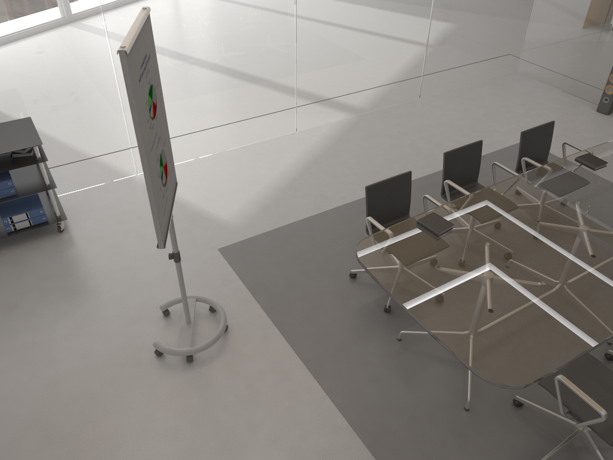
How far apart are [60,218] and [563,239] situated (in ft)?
12.9

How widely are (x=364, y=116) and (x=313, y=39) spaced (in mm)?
1248

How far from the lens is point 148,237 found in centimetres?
457

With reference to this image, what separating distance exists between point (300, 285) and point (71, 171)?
2.54m

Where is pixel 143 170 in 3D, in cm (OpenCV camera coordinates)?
(-78, -29, 255)

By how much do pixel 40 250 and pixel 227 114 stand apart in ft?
7.42

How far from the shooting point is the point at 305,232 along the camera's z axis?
15.2ft

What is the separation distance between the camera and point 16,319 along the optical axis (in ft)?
12.5

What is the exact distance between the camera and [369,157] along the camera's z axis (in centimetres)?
571

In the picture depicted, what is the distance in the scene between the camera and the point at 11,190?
13.9ft

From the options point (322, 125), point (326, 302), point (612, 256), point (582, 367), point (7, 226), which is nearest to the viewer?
point (582, 367)

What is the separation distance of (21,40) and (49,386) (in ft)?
8.92

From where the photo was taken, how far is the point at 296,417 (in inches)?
126

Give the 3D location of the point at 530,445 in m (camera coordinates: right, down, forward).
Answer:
(1.29, 1.24, 3.06)

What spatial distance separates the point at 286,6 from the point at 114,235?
9.14 feet

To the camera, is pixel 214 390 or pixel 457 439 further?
pixel 214 390

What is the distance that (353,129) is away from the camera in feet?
20.5

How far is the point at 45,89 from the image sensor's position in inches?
177

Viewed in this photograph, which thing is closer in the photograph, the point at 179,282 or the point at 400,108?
the point at 179,282

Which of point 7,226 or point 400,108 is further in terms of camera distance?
point 400,108

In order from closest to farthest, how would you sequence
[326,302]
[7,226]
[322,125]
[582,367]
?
[582,367] → [326,302] → [7,226] → [322,125]

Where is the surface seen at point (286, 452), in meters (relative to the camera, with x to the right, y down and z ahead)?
(-0.11, 1.27, 3.02)

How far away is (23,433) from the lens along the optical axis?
3.10 m
